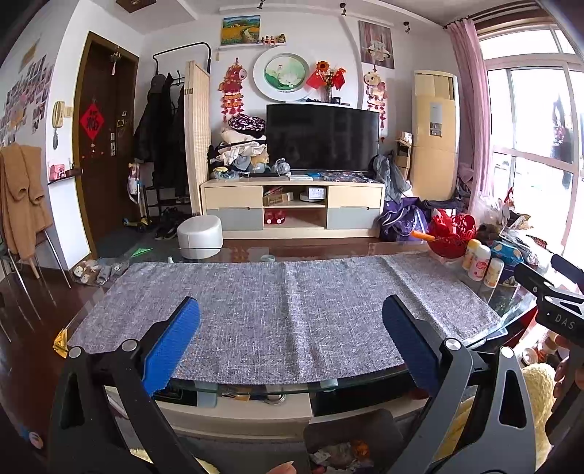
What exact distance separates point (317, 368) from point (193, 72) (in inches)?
72.19

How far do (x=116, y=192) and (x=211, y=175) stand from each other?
45.90 inches

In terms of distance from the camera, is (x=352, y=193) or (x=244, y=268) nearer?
(x=244, y=268)

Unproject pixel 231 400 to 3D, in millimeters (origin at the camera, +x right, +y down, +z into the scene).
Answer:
(-133, 359, 377)

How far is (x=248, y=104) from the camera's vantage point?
6.134 ft

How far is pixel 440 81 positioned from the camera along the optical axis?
1.38m

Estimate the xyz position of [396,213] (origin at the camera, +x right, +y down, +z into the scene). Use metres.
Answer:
(0.875, -0.181, 1.762)

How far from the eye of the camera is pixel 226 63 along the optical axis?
167.4 cm

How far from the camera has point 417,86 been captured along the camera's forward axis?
5.067 feet

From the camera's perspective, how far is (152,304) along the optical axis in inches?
17.25

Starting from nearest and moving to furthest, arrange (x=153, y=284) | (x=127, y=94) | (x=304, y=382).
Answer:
(x=304, y=382) → (x=153, y=284) → (x=127, y=94)

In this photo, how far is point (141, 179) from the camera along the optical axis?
1.85 m

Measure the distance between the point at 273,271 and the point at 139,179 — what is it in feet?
6.58

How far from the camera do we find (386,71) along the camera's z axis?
5.818 ft

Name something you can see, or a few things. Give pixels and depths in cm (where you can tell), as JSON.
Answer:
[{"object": "black television", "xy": [321, 137], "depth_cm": 191.4}, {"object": "white stool", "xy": [200, 232], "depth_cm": 130.8}, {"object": "pale wooden cabinet", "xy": [292, 204], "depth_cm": 178.8}, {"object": "dark bin", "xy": [347, 438]}, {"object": "red basket", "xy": [453, 233], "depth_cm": 63.3}, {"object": "glass coffee table", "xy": [256, 388]}]

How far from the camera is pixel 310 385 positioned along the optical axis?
0.29 meters

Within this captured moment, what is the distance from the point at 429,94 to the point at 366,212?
4.388 ft

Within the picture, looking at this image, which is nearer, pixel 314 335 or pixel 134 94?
pixel 314 335
